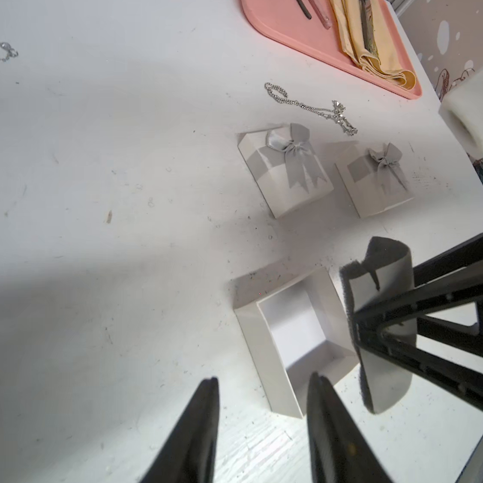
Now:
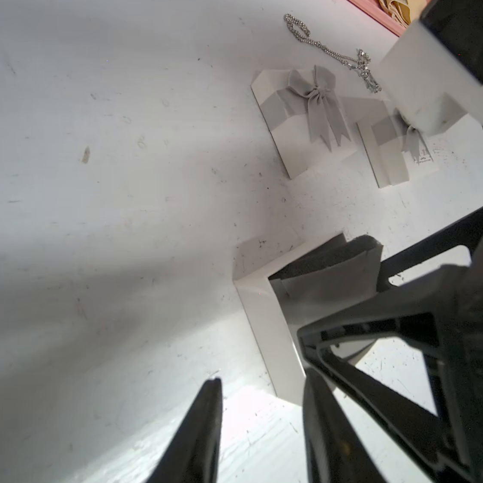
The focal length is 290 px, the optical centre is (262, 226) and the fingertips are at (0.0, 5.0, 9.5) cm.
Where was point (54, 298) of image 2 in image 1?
[87, 326]
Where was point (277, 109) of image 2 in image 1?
[259, 163]
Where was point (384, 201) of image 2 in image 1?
[366, 229]
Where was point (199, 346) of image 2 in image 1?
[202, 364]
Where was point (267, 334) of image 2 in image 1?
[262, 353]
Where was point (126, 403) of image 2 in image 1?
[144, 411]
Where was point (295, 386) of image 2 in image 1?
[287, 399]
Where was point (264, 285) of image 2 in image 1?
[257, 311]
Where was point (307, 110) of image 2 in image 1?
[285, 161]
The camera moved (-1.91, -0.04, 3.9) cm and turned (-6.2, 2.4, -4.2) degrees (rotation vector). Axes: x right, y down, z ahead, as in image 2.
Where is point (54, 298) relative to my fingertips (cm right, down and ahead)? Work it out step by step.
Match in image 1: (87, 326)
Lens distortion: small
With the camera's turn undone = (87, 326) rotated by (6.2, -2.4, 4.2) degrees = (70, 281)
Disparity in y = 281 - 298 = -17 px
Pixels from centre = 281 - 226 = 55 px
Depth = (focal length * move down - pixels from centre * move ahead) / disparity = (290 * (-0.04) - 55 * 3.9) / (-17) = (-11.6 - 214.5) / (-17) = -226.1 / (-17) = 13.3 cm
Right of the camera ~ -9.6 cm
Down from the camera ~ 3.1 cm
Offset = (right, down, depth) - fingertips = (-9.6, 3.1, 13.3) - (0.0, 5.0, 9.5) = (-9.6, -1.9, 3.8) cm
Between the fingers? no
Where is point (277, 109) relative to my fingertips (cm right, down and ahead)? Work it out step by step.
Match in image 1: (259, 163)
Lens distortion: small
With the camera's turn undone = (259, 163) rotated by (6.2, -2.4, 4.2) degrees = (253, 129)
Disparity in x = 253 - 277 = -24 px
Pixels from centre = 253 - 262 = -9 px
Depth = (focal length * move right - pixels from centre * move ahead) / disparity = (290 * (-1.91) - (-9) * 3.9) / (-24) = (-553.9 - (-35.1)) / (-24) = -518.8 / (-24) = 21.6 cm
Right of the camera ~ 1.1 cm
Down from the camera ~ -8.1 cm
Offset = (right, down, depth) - fingertips = (1.1, -8.1, 21.6) - (0.0, 5.0, 9.5) = (1.1, -13.1, 12.1) cm
Between the fingers? no
